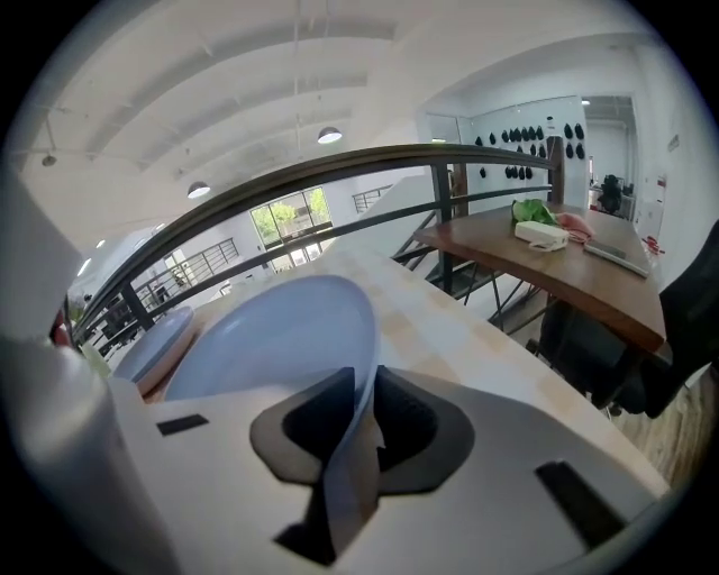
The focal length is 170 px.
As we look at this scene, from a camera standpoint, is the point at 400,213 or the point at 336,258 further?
the point at 400,213

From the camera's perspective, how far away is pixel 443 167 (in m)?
0.555

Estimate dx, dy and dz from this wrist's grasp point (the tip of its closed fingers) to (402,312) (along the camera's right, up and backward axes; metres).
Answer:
(0.053, 0.021, -0.089)

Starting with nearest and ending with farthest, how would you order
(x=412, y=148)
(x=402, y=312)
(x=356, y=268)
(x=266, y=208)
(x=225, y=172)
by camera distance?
(x=402, y=312) < (x=356, y=268) < (x=412, y=148) < (x=225, y=172) < (x=266, y=208)

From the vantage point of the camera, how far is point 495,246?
1.024ft

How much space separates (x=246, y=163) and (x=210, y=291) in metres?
4.460

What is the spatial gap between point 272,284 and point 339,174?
392 millimetres

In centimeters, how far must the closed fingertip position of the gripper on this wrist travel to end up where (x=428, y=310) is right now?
11.9

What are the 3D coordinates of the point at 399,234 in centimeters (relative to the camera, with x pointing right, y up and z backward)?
(49.4, 71.4, -225.5)

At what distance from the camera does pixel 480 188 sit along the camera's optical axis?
339.3 cm

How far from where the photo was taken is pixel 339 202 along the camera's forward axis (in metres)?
7.518

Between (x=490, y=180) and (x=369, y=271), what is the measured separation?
4.741 metres

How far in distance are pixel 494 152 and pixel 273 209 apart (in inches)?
328.11

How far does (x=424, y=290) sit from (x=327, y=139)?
4282 mm

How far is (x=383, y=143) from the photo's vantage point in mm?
3589

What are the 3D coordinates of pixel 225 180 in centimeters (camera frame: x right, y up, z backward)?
(-499.5, 382.4, -452.4)

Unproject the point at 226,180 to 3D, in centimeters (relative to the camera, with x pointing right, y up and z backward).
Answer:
(-497.9, 384.4, -456.4)

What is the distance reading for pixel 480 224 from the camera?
460 millimetres

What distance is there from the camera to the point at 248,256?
22.997 ft

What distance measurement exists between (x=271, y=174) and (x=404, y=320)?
54.3 cm

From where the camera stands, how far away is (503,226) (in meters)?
0.406

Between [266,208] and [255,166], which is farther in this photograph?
[266,208]

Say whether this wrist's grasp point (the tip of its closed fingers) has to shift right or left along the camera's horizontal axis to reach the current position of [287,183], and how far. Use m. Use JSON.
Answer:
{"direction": "left", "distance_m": 0.222}

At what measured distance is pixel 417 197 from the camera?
2099 millimetres

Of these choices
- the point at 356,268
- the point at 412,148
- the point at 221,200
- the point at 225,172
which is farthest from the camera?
the point at 225,172

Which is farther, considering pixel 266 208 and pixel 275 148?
pixel 266 208
